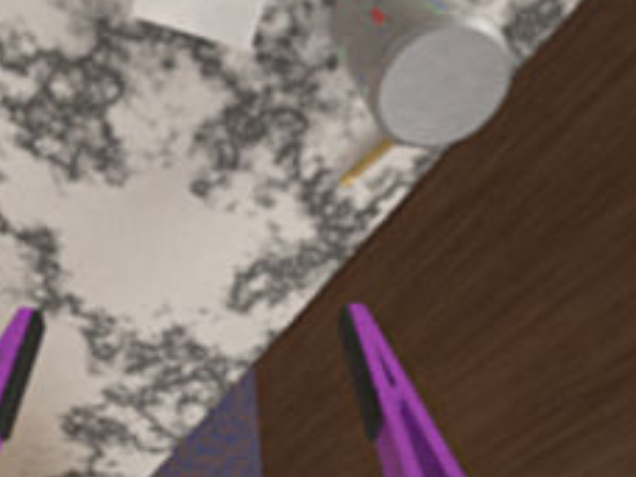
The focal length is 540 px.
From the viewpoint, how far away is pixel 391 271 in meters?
0.936

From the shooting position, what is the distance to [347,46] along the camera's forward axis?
312mm

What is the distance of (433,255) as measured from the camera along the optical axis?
0.871m

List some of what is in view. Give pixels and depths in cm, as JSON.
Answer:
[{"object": "can", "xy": [419, 57], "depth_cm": 26.1}]

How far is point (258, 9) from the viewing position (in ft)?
1.044

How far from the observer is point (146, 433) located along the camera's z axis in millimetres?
602
